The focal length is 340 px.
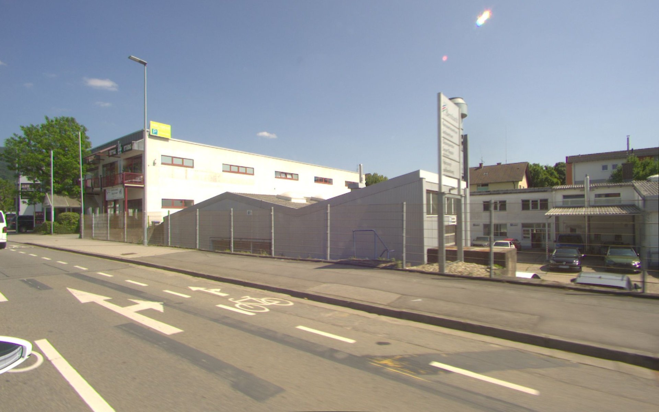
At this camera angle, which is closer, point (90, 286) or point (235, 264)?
point (90, 286)

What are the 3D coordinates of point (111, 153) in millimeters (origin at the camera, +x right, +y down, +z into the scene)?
(-21260, -5447, 32818)

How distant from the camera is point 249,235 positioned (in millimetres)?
20275

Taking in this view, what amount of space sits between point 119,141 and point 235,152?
36.6ft

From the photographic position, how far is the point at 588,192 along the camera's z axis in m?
30.4

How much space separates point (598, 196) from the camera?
30.7 m

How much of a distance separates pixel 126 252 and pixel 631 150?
72.5 metres

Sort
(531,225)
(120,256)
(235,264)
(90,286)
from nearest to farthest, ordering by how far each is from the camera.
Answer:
(90,286), (235,264), (120,256), (531,225)

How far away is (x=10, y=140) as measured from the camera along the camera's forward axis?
98.8 ft

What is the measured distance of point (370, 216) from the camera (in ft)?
49.6

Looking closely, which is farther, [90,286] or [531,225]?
[531,225]

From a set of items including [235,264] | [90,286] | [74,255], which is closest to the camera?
[90,286]

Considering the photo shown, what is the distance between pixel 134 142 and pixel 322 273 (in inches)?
1109

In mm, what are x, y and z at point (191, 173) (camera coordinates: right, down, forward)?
(-14023, -3805, 34064)

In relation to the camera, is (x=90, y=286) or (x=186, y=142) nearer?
(x=90, y=286)

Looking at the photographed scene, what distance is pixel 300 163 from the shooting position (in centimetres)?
4679

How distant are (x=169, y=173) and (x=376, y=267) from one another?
28994 mm

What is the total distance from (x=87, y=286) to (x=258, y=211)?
12407 millimetres

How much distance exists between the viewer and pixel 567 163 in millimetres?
60086

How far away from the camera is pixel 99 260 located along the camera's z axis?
40.6 ft

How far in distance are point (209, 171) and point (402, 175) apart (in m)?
26.9

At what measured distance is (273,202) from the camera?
20.2 metres

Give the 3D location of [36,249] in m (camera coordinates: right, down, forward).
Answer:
(-14.48, 1.77, 16.63)
